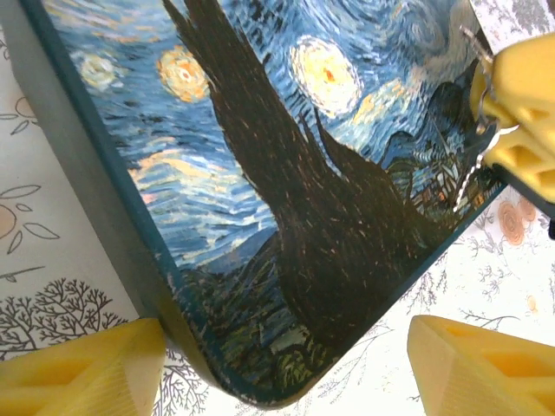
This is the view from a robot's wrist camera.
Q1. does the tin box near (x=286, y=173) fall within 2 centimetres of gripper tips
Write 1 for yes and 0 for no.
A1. 0

